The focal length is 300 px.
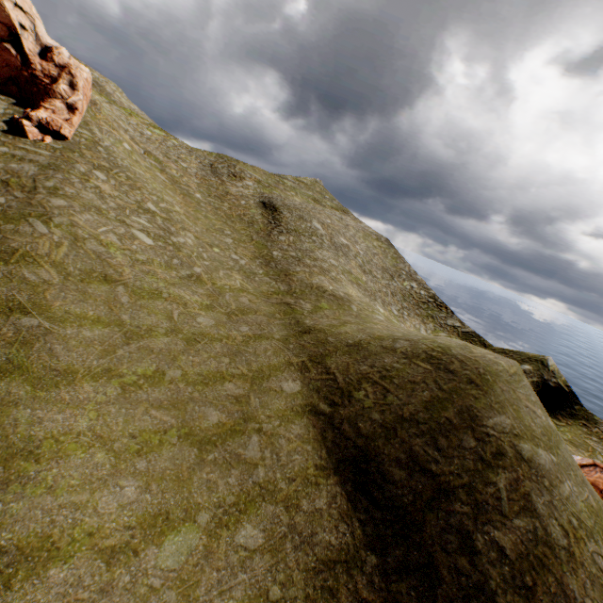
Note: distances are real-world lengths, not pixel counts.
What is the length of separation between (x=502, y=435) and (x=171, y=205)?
29163 mm

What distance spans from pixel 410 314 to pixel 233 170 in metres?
34.9

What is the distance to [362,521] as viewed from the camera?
12.0 m

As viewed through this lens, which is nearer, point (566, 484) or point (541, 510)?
point (541, 510)

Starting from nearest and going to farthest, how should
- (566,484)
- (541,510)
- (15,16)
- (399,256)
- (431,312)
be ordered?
(541,510) → (566,484) → (15,16) → (431,312) → (399,256)

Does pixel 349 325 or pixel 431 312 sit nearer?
pixel 349 325

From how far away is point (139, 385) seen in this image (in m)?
13.8

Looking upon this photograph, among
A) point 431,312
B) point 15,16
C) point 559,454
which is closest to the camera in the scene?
point 559,454

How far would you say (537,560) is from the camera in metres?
11.3

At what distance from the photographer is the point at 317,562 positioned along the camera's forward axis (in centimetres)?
1098

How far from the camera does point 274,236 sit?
34.5 m

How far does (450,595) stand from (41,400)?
1624 cm

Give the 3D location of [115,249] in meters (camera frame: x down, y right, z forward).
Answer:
(-3.30, -11.74, 19.02)

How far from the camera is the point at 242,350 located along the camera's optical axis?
60.2ft

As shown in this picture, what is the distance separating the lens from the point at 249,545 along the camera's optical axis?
35.8ft

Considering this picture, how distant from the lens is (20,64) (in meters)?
23.2

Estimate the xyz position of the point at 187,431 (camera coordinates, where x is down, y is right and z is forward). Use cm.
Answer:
(569, -499, 1314)

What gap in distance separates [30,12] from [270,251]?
26.2 m

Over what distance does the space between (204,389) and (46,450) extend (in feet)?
20.5

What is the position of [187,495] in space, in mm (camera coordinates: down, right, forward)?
(7295, -4313, 11359)

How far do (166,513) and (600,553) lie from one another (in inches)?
707

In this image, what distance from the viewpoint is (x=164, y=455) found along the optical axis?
12.1m

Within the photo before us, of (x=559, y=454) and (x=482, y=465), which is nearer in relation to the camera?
(x=482, y=465)
